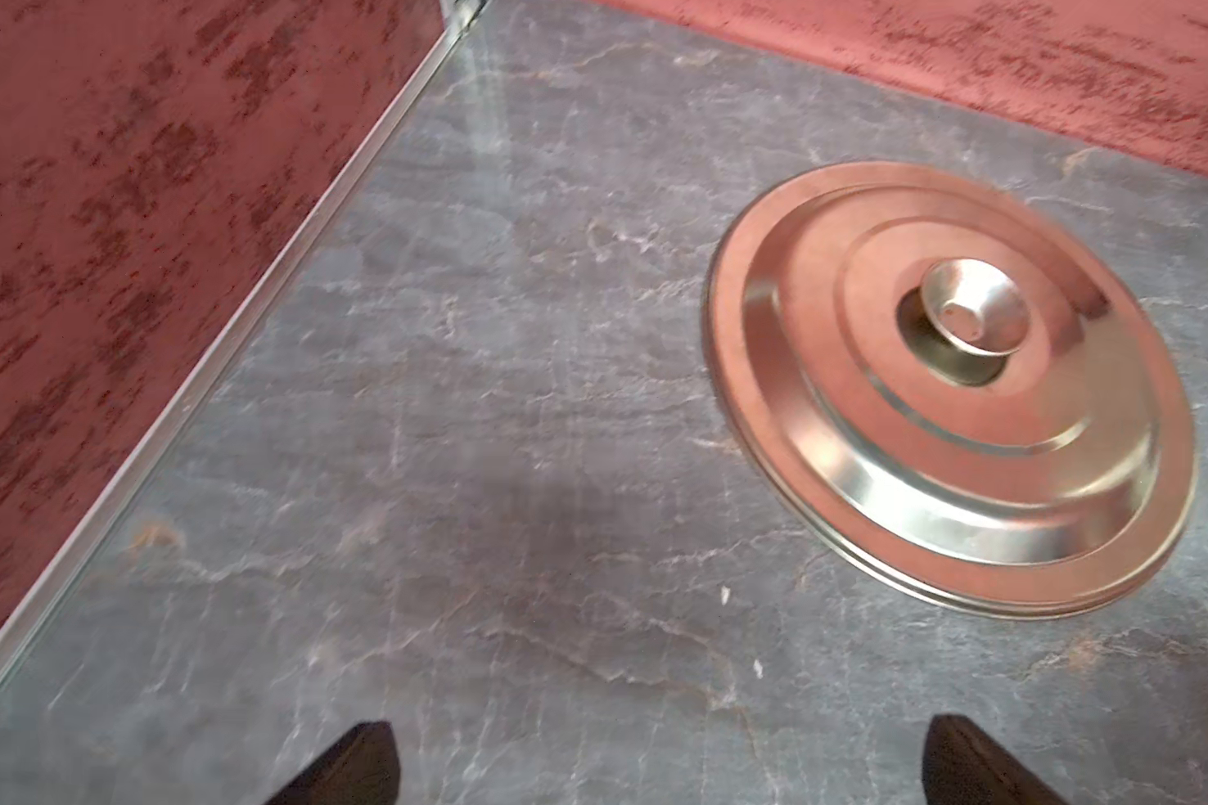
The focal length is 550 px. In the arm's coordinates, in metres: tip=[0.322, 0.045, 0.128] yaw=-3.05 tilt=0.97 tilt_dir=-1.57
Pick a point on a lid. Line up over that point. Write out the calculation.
Lid: at (953, 393)
Spot straight below the gripper: (620, 749)
Offset right in the picture ≈ 0.154 m
Offset up in the picture ≈ 0.140 m
Picture right, in the arm's axes = (cos(yaw), sin(yaw)) = (cos(-3.05), sin(-3.05)) = (-0.996, -0.091)
Picture up, in the arm's axes = (-sin(yaw), cos(yaw)) = (0.091, -0.996)
Move = offset right · picture right + offset up · picture up = 0.154 · (-0.996, -0.091) + 0.140 · (0.091, -0.996) = (-0.141, -0.153) m
Goal = tip + move = (0.322, 0.045) + (-0.141, -0.153) = (0.181, -0.108) m
Length of the move = √((-0.141)² + (-0.153)²) = 0.208 m
Lined up before moving (within 0.02 m)? 0.208 ≥ 0.02, so no
